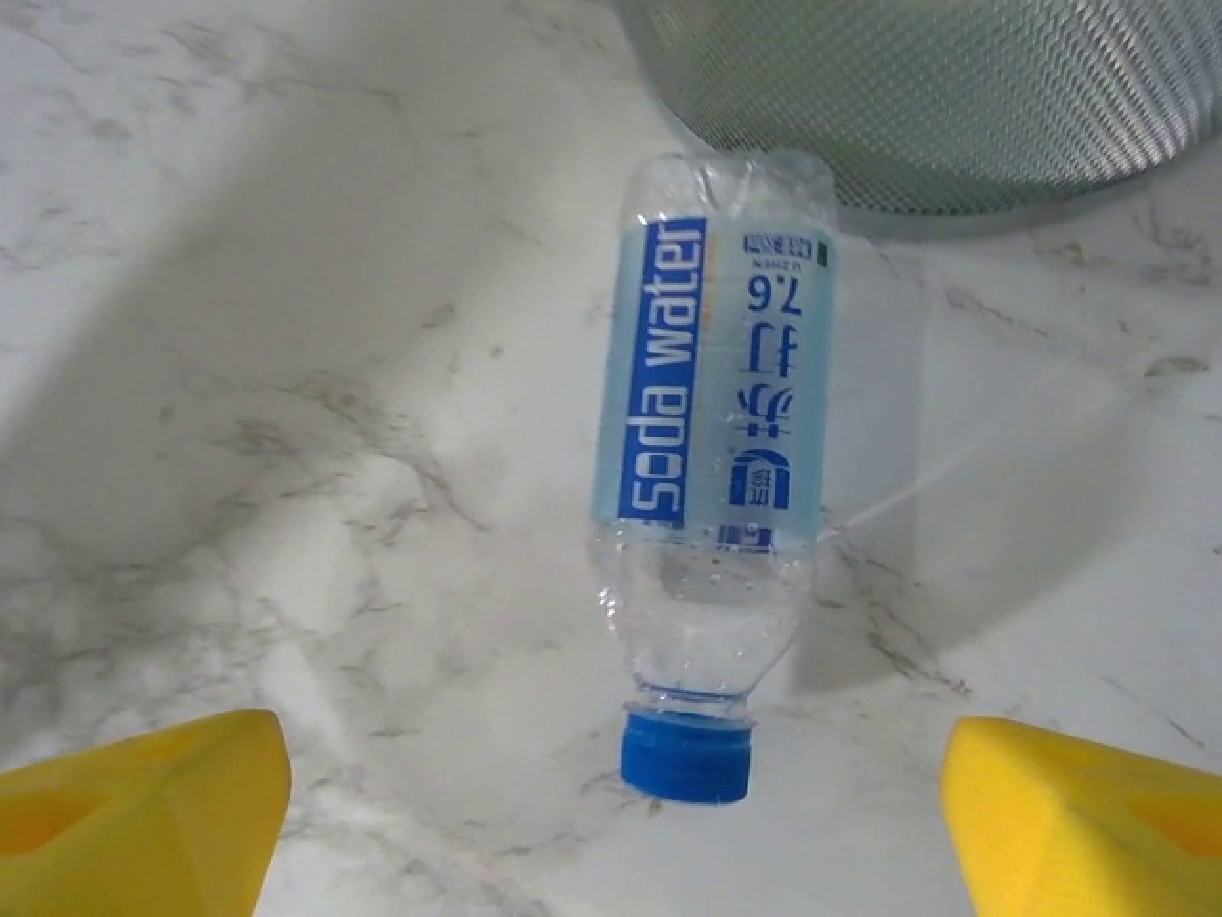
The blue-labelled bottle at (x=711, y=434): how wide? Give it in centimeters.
5.3

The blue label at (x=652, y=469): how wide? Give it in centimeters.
1.5

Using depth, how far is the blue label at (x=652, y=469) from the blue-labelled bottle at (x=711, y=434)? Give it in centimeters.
1.6

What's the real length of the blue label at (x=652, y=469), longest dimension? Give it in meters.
0.075

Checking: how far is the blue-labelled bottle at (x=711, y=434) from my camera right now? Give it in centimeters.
17.4

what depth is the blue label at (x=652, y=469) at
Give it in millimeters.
177

